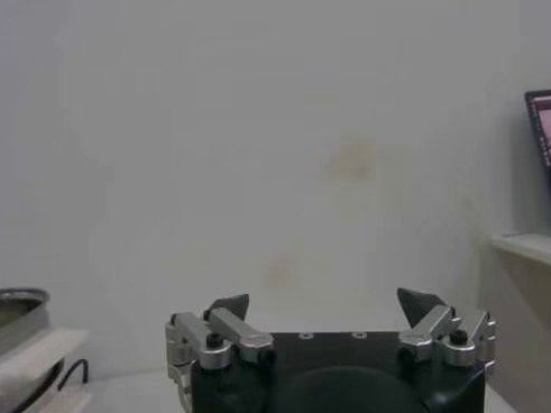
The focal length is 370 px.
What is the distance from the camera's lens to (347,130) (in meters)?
0.659

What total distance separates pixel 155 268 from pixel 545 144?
735 millimetres

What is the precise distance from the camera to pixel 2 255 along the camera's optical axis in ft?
2.139

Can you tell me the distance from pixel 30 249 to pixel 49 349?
1.260 feet

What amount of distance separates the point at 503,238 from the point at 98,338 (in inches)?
29.71

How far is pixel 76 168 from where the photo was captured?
0.644 m

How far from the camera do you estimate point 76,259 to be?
0.655 metres

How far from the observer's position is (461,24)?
2.161 feet

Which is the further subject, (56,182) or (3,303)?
(56,182)

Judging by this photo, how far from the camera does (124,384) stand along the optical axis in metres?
0.629

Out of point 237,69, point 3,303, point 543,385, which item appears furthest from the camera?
point 543,385

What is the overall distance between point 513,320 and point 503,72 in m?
0.489

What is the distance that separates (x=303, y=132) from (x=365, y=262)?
0.857ft

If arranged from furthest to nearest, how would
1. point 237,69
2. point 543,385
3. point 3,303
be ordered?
point 543,385 > point 237,69 > point 3,303

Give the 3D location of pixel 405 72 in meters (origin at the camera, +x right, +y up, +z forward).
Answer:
(0.238, 0.244, 0.658)

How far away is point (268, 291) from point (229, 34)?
45.0cm

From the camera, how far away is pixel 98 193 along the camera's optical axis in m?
0.648

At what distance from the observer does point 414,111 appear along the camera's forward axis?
26.12 inches

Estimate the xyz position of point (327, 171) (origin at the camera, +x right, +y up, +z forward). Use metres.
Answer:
(0.094, 0.063, 0.662)

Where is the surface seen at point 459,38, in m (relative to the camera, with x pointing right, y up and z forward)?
(0.341, 0.311, 0.660)

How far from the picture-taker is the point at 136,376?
65.2cm

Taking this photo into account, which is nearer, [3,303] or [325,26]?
[3,303]
